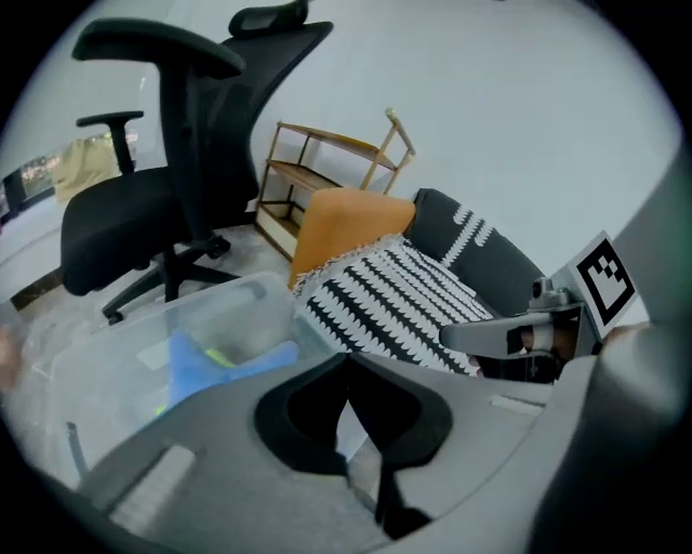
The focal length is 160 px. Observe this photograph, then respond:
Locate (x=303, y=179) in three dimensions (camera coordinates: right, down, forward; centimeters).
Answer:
(-21.9, -50.2, 76.5)

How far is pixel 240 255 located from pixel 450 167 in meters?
1.147

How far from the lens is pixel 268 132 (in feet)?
2.387

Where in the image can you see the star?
(210, 369)

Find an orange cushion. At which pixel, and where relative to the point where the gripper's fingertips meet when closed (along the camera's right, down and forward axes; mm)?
(347, 221), offset (-3, -186, 278)

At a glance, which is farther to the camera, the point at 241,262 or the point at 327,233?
the point at 241,262

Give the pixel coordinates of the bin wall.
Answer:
(216, 303)

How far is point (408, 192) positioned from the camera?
29.15 inches

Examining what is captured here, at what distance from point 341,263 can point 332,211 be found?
0.463ft

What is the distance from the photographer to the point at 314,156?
3.151ft

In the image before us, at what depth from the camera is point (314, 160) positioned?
3.182 ft

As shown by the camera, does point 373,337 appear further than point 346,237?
No

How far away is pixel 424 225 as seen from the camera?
666 millimetres

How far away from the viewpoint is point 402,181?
0.739 m

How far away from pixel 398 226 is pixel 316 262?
0.399 metres

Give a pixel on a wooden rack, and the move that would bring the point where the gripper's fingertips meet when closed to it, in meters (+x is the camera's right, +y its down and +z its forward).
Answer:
(306,175), offset (-0.226, -0.613, 0.712)

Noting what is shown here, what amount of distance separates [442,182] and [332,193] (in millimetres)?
616

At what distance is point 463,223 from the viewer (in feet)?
1.910

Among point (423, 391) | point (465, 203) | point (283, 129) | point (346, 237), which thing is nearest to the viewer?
point (423, 391)

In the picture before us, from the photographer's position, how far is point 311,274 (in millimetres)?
408

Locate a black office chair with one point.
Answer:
(152,206)

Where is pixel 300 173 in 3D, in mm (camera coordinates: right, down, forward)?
(-258, -581, 826)
